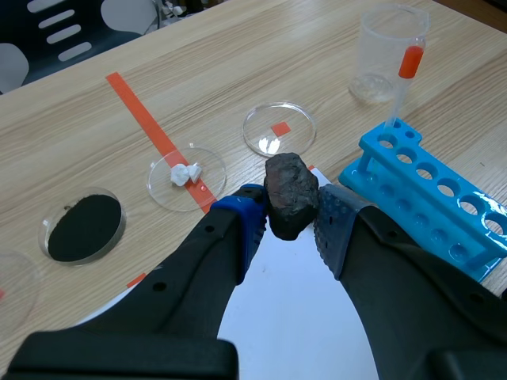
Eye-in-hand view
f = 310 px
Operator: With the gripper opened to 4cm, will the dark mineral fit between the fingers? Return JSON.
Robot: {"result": true}
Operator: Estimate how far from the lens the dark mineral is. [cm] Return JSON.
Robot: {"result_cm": 13.1}
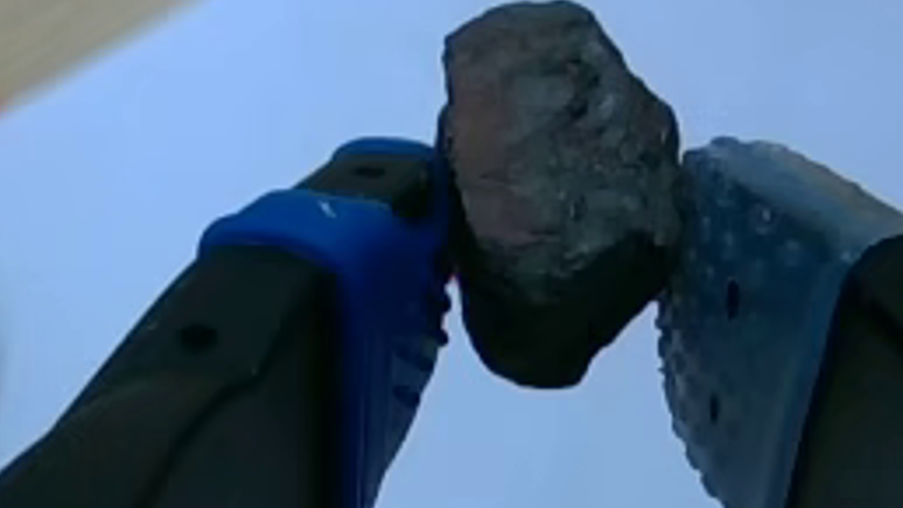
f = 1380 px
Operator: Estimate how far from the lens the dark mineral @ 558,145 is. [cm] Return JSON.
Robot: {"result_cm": 13.0}
